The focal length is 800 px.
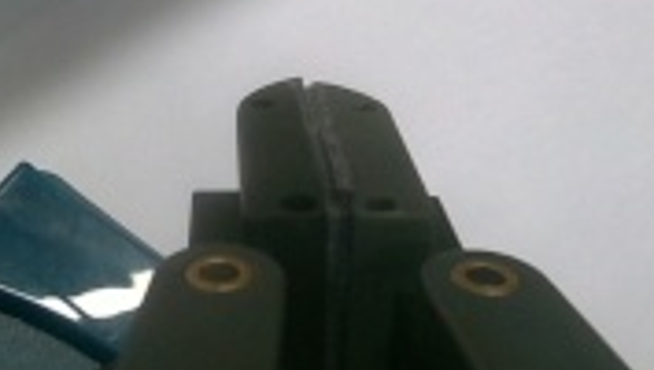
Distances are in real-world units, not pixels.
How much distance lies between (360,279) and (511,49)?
4.79 inches

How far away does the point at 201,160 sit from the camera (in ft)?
0.557

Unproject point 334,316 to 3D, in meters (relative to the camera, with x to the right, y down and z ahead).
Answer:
(0.001, 0.014, 0.086)

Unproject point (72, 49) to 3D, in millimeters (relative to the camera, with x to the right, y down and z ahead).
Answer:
(-57, -30, 173)

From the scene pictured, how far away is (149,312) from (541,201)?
0.413 feet

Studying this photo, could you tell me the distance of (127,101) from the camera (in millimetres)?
171

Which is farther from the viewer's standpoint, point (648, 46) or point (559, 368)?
point (648, 46)

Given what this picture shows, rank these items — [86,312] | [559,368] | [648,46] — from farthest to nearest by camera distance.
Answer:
[648,46]
[86,312]
[559,368]

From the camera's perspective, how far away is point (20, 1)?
175mm

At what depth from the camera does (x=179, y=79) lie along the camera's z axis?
0.176 metres

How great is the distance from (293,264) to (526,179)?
10.7 cm

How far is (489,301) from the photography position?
0.246 ft

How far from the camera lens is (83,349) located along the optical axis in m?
0.100

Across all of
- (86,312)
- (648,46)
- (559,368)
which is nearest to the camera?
(559,368)

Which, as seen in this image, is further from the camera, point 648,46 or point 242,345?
point 648,46

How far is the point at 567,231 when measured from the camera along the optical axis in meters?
0.179

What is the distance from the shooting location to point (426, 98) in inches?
7.27

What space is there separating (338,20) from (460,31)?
29 millimetres

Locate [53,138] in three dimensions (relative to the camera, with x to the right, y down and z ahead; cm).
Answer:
(-5.8, -1.0, 16.5)

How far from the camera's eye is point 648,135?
191 millimetres

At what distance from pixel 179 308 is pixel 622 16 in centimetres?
16.4

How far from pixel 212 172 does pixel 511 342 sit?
0.356 ft
